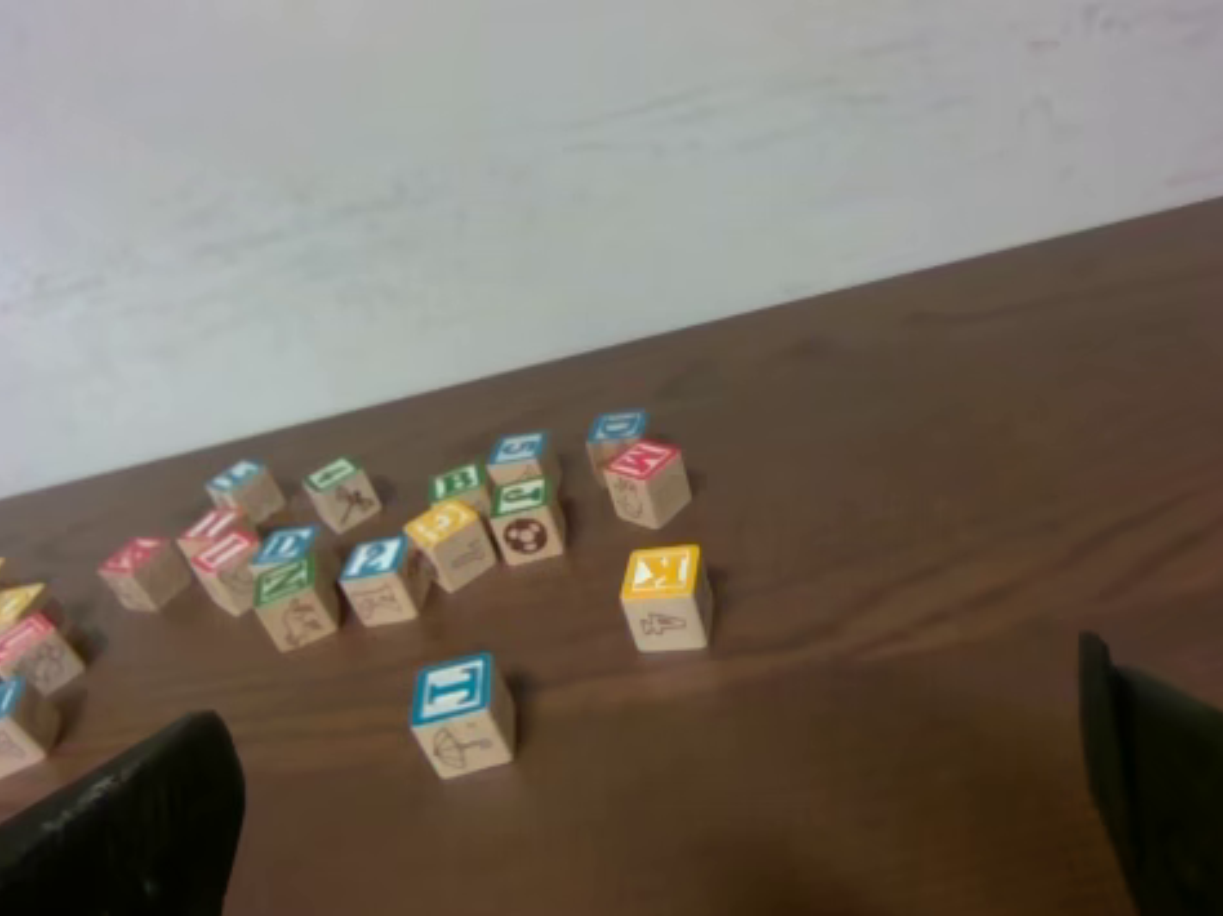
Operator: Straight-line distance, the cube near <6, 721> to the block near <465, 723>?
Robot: Around 230 mm, point to point.
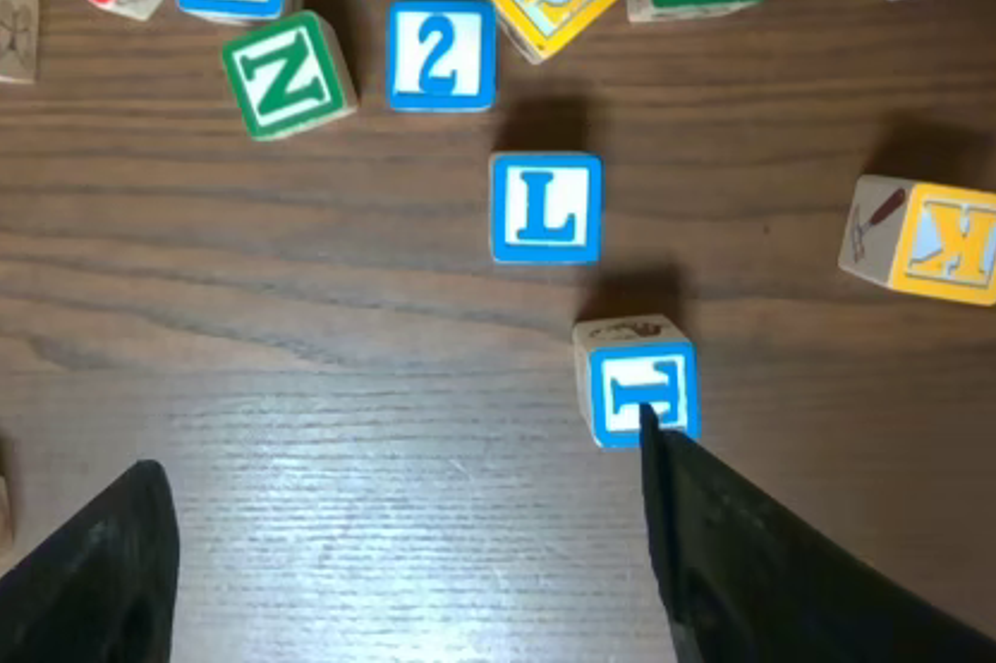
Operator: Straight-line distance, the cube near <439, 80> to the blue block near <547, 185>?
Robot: Around 42 mm, point to point.
